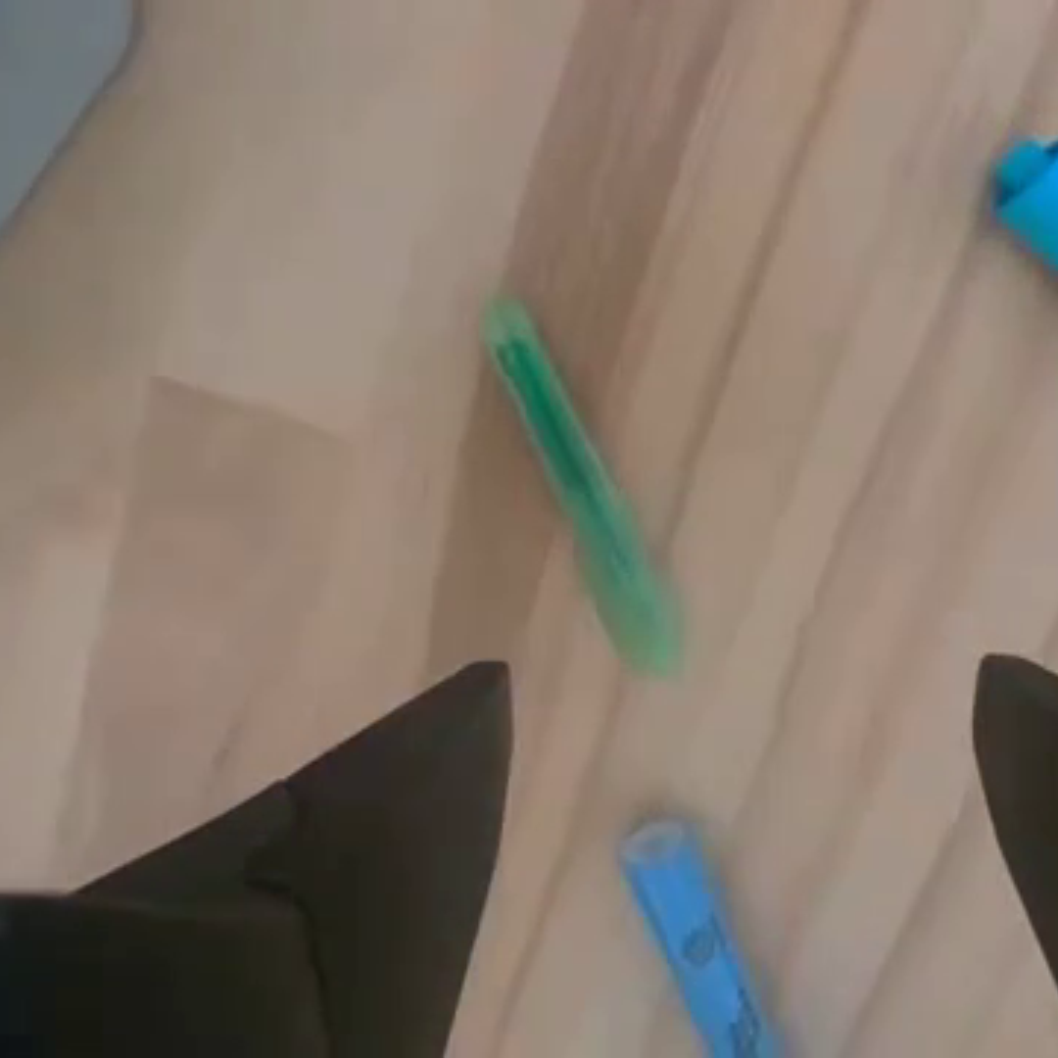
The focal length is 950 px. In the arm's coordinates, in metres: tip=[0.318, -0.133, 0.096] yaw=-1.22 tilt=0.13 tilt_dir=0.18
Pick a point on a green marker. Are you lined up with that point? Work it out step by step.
Green marker: at (583, 530)
Spot straight below the gripper: (695, 508)
Offset right in the image ≈ -0.025 m
Offset up in the image ≈ -0.004 m
Image right, in the arm's axes = (cos(yaw), sin(yaw)) = (cos(-1.22), sin(-1.22)) = (0.344, -0.939)
Image up, in the arm's axes = (-sin(yaw), cos(yaw)) = (0.939, 0.344)
Move = offset right × image right + offset up × image up = -0.025 × (0.344, -0.939) + (-0.004) × (0.939, 0.344) = (-0.012, 0.022) m
New position = tip + move = (0.318, -0.133) + (-0.012, 0.022) = (0.306, -0.111) m
Length of the move = √((-0.012)² + 0.022²) = 0.025 m
Lined up (within 0.02 m)? 0.025 ≥ 0.02, so no
